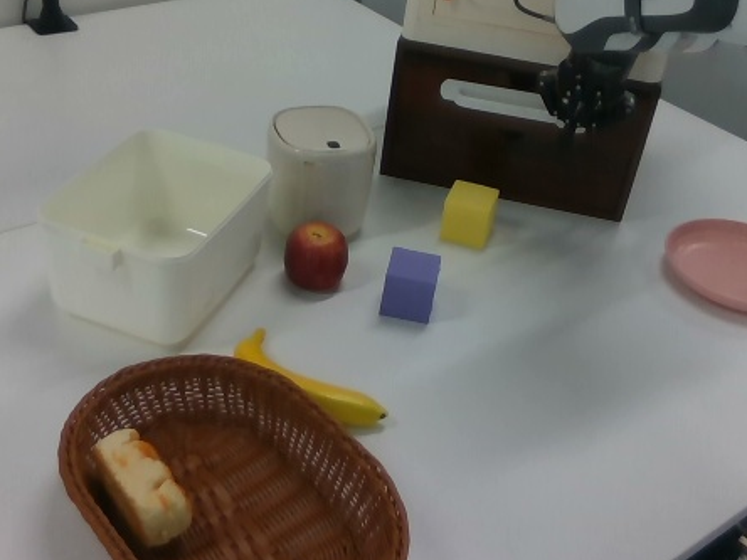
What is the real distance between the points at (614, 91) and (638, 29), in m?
0.31
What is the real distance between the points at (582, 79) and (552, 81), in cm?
3.9
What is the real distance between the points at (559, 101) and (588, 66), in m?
0.10
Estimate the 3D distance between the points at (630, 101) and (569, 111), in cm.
7.4
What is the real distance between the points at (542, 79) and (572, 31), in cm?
23.1
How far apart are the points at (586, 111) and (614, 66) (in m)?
0.09
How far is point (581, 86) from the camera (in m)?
1.24
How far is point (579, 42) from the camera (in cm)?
103.1
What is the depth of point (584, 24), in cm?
100.8
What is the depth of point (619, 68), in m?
1.19
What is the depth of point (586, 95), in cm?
125.5
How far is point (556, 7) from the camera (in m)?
1.04
